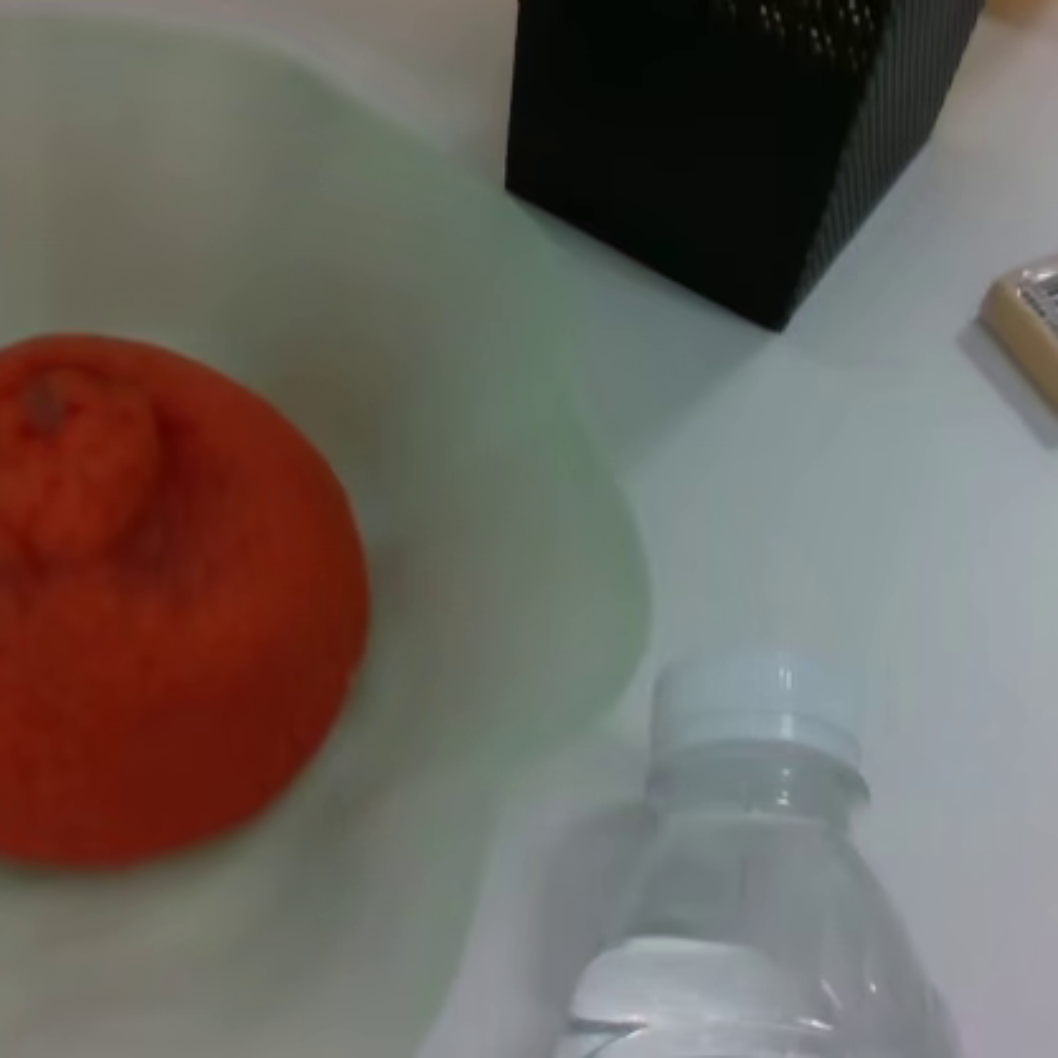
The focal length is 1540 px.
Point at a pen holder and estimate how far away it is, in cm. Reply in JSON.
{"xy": [749, 11], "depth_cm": 26.9}
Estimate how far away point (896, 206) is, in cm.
34.7
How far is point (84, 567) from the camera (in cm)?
23.1
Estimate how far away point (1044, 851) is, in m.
0.267
